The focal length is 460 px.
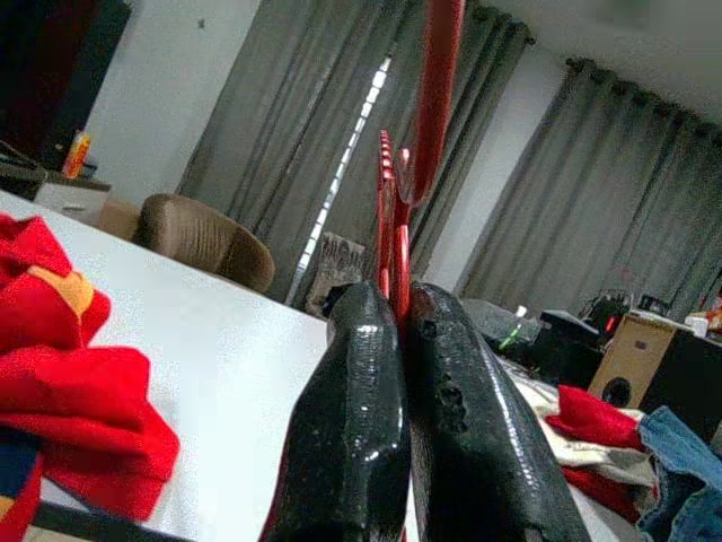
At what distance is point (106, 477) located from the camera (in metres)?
0.268

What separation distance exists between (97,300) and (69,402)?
0.530 ft

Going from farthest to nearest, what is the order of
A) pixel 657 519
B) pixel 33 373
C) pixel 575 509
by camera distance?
pixel 657 519
pixel 33 373
pixel 575 509

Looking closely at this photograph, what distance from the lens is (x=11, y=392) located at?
0.249m

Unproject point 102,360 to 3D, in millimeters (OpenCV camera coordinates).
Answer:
(-168, 62, 293)

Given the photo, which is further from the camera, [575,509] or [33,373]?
[33,373]

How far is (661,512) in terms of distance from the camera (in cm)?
54.4

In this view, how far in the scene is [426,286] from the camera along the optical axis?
3.50 inches

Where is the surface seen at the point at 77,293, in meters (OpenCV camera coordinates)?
(-0.194, 0.019, 0.307)

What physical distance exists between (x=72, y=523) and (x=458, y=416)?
296 mm

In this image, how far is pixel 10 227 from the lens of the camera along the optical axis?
1.123 ft

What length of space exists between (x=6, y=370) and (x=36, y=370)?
14 millimetres

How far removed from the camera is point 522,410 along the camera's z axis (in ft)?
0.204

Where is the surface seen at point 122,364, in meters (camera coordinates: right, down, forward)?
(-0.161, 0.066, 0.303)

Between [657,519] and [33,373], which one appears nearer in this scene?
[33,373]

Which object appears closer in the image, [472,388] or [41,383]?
[472,388]

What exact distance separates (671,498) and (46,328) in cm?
66.8

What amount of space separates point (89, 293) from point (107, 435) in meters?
0.117

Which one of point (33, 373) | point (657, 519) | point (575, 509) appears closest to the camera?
point (575, 509)

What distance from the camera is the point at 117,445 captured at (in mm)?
266

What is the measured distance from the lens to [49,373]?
0.256 meters

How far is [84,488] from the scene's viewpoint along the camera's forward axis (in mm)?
266

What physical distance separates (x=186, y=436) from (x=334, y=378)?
1.174ft
